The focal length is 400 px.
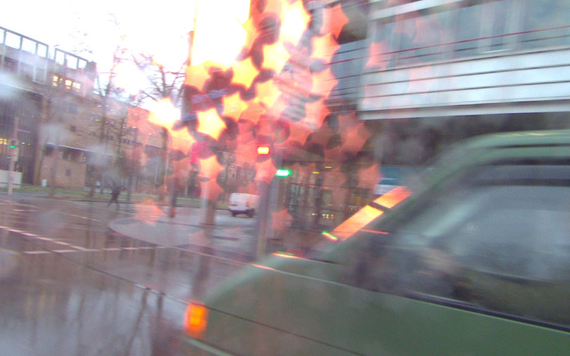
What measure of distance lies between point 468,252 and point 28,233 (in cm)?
1233

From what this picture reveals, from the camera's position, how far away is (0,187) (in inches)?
1275

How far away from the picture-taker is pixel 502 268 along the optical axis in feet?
4.57

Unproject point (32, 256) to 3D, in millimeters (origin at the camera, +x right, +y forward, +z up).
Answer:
(-5049, 7461, -1511)

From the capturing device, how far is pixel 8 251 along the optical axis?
25.4 ft

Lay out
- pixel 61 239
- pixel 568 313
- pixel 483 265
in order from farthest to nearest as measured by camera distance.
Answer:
pixel 61 239 > pixel 568 313 > pixel 483 265

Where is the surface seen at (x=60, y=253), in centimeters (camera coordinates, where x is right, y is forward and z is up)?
(-499, 836, -160)

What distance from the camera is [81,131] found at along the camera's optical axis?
202 ft

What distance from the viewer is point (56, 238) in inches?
409

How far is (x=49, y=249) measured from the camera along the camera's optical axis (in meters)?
8.57

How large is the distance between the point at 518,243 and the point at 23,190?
40.5 m

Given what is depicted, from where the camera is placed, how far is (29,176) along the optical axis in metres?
55.2

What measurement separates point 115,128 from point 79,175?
60.0 ft

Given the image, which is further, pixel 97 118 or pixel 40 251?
pixel 97 118

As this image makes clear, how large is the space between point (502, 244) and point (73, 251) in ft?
31.2

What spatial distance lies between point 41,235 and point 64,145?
56.1 m

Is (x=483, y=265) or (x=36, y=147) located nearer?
(x=483, y=265)

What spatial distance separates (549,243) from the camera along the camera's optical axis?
4.48 ft

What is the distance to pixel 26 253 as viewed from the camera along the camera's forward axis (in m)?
7.82

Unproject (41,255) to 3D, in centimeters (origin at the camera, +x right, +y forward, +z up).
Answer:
(-504, 776, -153)

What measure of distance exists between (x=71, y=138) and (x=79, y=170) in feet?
16.4

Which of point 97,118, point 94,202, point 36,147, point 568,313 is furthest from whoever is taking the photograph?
point 36,147

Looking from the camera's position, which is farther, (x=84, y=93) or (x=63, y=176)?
(x=63, y=176)
